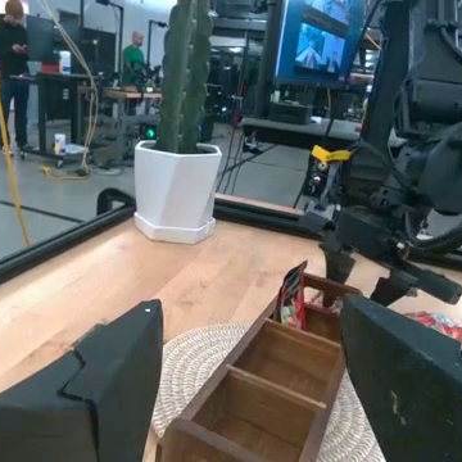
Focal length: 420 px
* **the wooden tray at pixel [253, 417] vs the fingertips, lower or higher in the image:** lower
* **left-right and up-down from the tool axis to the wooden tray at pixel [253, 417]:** 0.019 metres right, 0.161 metres down
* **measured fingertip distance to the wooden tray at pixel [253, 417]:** 0.208 metres
